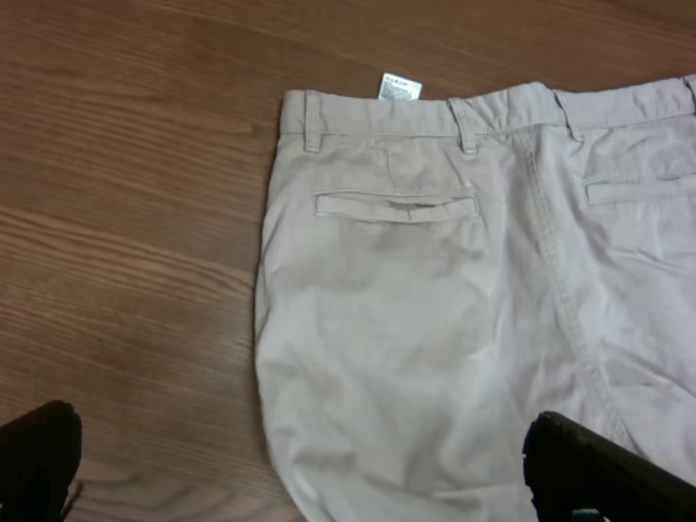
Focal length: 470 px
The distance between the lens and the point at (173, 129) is 38.0 cm.
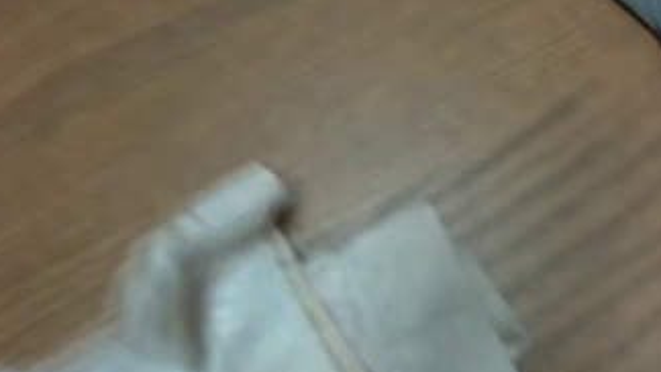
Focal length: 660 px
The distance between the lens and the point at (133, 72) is 23.9 cm.
